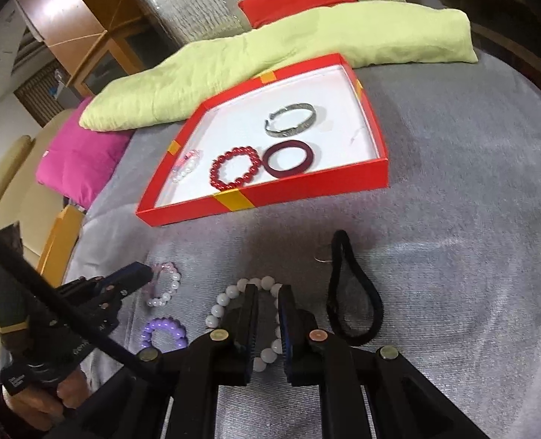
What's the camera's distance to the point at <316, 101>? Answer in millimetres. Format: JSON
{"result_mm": 260}
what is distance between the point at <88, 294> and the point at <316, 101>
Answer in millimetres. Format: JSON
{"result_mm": 324}
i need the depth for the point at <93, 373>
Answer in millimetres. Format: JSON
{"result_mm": 180}
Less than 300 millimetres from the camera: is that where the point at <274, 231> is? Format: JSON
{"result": true}
